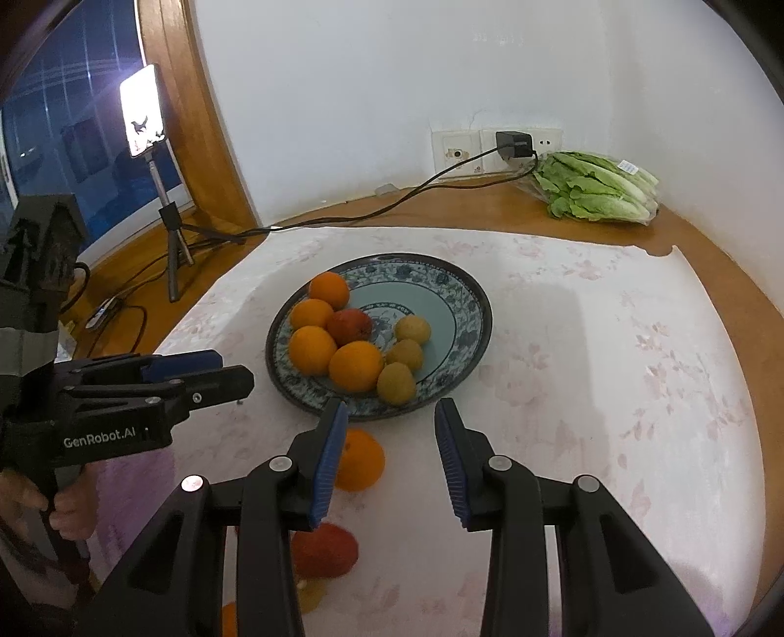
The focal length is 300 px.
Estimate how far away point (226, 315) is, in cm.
30.1
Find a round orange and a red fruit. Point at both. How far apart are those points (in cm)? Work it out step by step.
Round orange: at (311, 348), depth ≈ 19.9 cm
Red fruit: at (347, 326), depth ≈ 21.0 cm
Difference across the image ≈ 2.7 cm
Depth difference = 21.0 - 19.9 = 1.1 cm
Total distance = √(difference across the image² + depth difference²) = √(2.7² + 1.1²) = 2.9 cm
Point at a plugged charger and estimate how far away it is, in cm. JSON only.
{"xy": [513, 144], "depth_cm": 38.4}
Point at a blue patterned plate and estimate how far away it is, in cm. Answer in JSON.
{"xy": [390, 286], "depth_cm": 27.5}
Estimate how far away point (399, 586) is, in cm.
11.2
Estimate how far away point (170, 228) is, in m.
0.369
